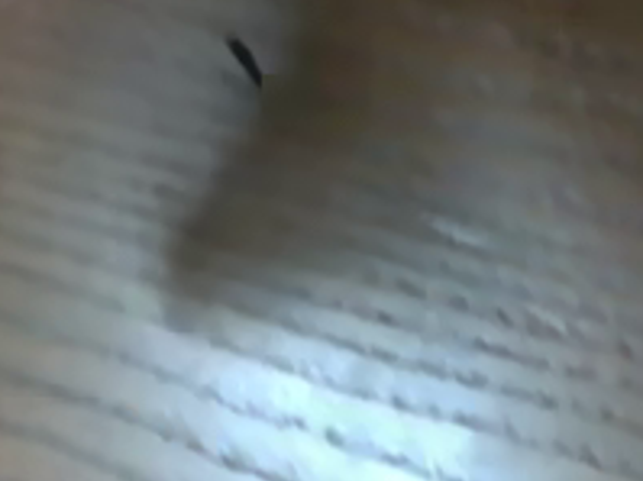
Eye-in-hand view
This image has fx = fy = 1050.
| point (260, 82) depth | 5 in |
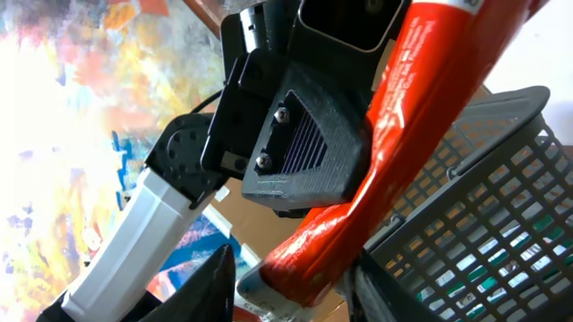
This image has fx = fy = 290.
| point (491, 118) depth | 20 in |
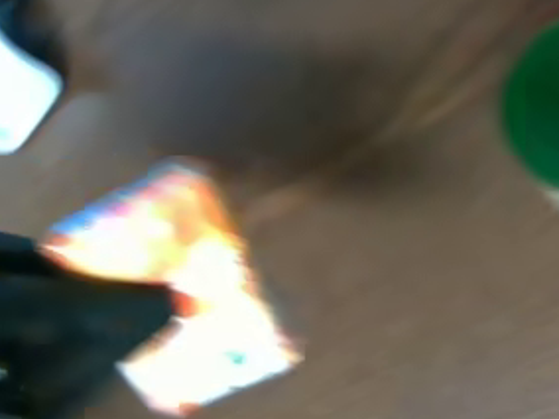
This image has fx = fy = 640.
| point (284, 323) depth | 15 in |
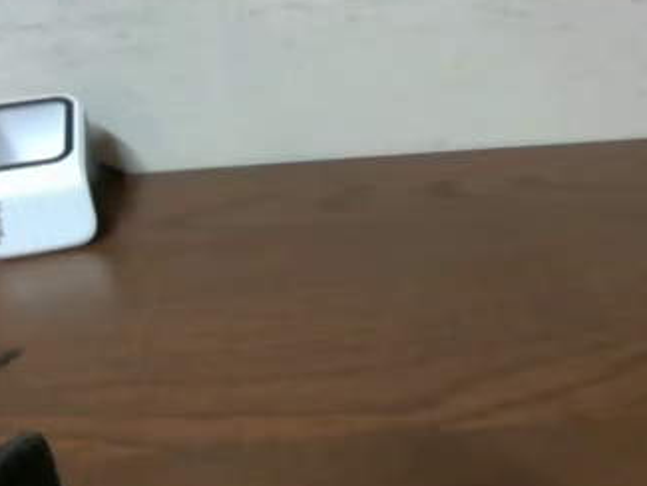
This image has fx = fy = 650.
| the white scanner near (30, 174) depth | 19 in |
